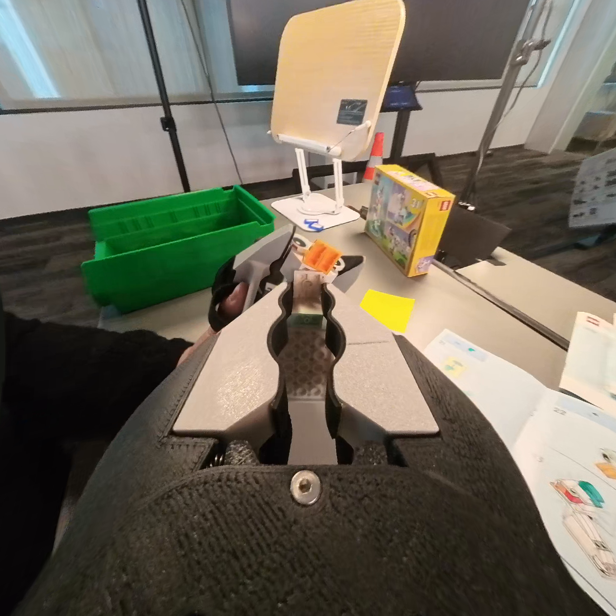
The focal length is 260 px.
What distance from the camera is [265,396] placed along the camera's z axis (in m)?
0.07

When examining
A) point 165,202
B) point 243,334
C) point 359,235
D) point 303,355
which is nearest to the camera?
point 243,334

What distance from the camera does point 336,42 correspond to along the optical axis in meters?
0.49

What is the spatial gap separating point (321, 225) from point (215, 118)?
2523 mm

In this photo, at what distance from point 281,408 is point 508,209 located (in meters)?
3.08

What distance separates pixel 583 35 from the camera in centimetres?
322.8

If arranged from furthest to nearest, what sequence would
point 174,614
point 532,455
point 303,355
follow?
point 532,455, point 303,355, point 174,614

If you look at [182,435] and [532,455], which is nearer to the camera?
[182,435]

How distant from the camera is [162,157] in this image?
237.1 cm

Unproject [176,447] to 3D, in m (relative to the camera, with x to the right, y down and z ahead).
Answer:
(-0.031, 0.033, 0.061)

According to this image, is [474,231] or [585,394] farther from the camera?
[474,231]

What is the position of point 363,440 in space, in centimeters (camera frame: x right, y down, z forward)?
(1.5, 3.5, 6.8)

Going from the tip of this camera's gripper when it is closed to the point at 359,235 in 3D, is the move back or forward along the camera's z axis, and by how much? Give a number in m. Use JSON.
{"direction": "forward", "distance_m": 0.451}

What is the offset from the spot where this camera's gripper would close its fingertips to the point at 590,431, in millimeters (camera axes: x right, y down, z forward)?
(280, 136, 103)

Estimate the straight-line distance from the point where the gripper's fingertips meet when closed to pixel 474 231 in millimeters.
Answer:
534

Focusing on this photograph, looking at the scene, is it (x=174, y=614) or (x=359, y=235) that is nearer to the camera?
(x=174, y=614)

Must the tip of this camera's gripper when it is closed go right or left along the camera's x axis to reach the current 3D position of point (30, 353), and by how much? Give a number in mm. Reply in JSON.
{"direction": "left", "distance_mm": 267}

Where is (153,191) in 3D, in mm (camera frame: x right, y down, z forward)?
(-1498, -1134, 2506)

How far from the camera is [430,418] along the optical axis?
0.219 feet

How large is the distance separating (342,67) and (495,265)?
0.48m

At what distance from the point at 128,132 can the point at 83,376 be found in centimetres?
280.4

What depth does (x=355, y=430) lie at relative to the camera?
6.9 cm

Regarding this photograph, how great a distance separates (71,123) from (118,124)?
0.32 metres

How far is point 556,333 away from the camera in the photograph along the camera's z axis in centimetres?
36.8

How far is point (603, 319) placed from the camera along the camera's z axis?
386 millimetres

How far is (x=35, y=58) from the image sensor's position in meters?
1.82

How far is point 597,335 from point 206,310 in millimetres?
569
